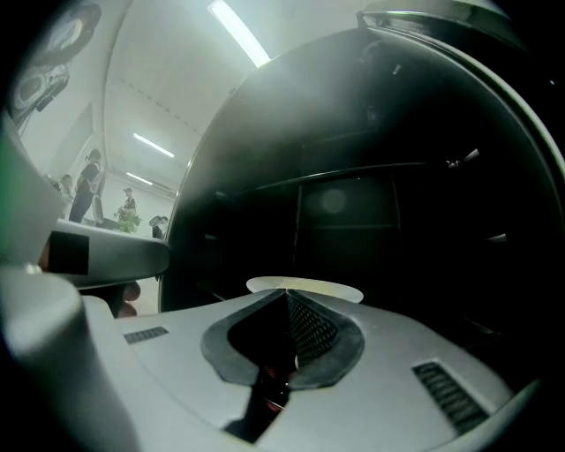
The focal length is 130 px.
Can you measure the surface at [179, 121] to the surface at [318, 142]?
The distance of the surface at [179, 121] from the surface at [318, 142] is about 323.4 centimetres.

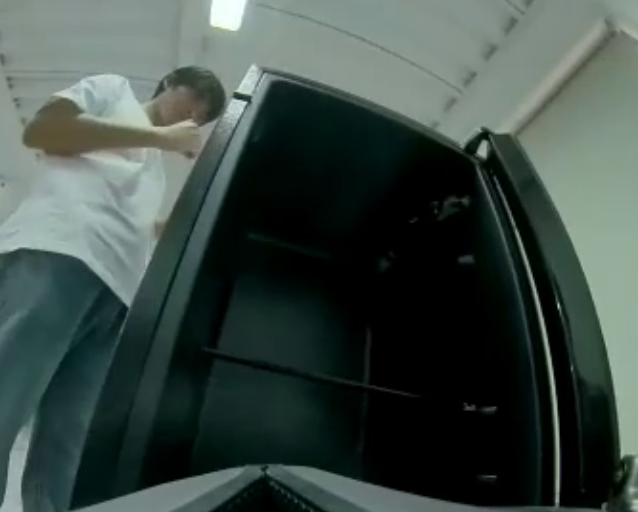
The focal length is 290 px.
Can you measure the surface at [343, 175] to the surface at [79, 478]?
The distance of the surface at [343, 175] from the surface at [79, 478] is about 46.8 centimetres.

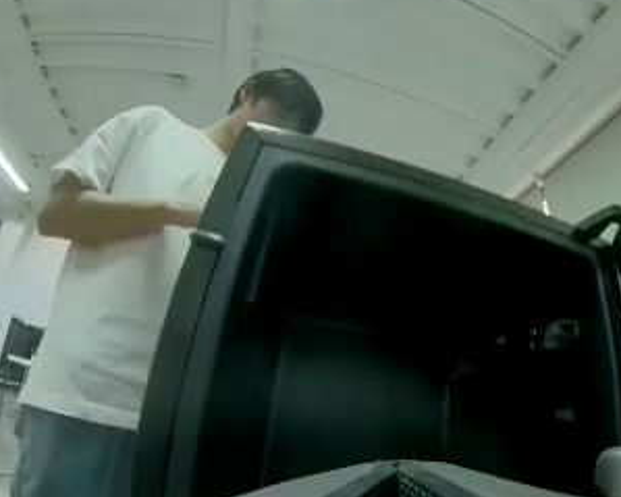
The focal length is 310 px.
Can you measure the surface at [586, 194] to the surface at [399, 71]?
The distance of the surface at [586, 194] from the surface at [399, 71] is about 137.5 centimetres.

